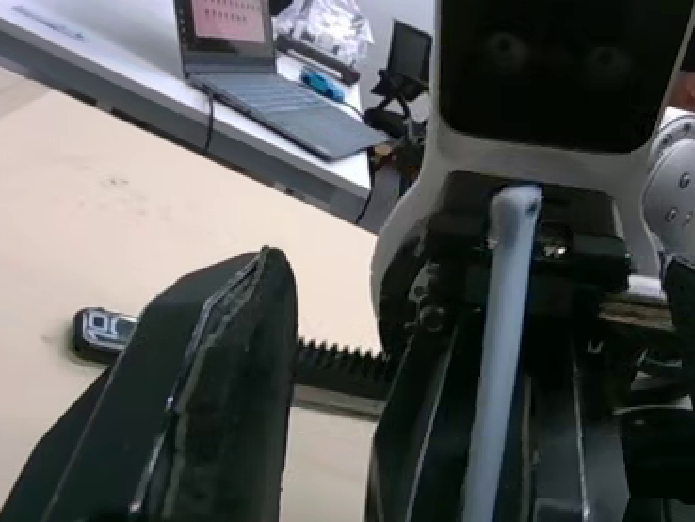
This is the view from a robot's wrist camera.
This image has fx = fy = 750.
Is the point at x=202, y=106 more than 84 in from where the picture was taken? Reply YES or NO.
NO.
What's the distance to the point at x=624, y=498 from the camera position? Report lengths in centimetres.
8.8 cm.
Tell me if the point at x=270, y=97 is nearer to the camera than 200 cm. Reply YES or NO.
YES.
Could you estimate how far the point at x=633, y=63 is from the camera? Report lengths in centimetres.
11.9 cm.
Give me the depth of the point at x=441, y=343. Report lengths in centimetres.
12.7 cm.
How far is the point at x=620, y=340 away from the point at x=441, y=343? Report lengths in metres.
0.031 m.
